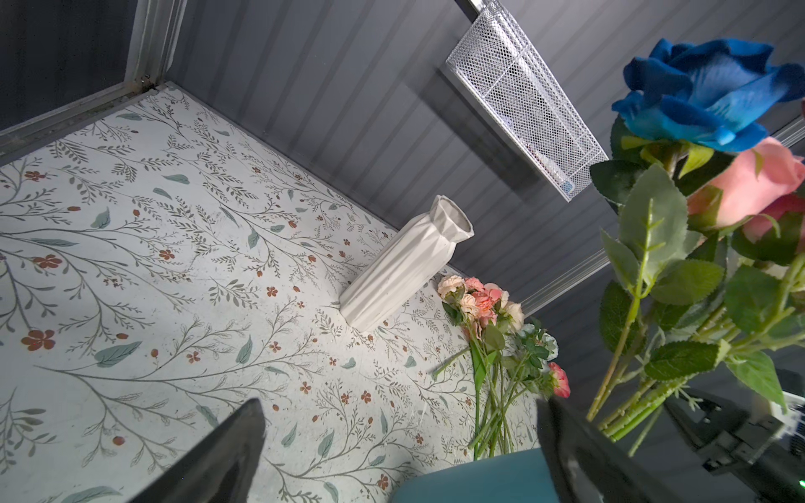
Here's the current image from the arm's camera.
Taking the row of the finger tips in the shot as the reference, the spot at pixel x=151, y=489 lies below it.
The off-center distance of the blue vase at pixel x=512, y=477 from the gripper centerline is 10.1 cm right.
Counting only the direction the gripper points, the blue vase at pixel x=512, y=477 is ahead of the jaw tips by 7.9 cm.
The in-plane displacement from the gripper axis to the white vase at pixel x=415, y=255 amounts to 2.1 cm right and 8.9 cm down.
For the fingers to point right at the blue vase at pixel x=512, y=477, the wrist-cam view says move down.
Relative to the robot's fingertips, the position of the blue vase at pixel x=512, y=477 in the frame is lower.
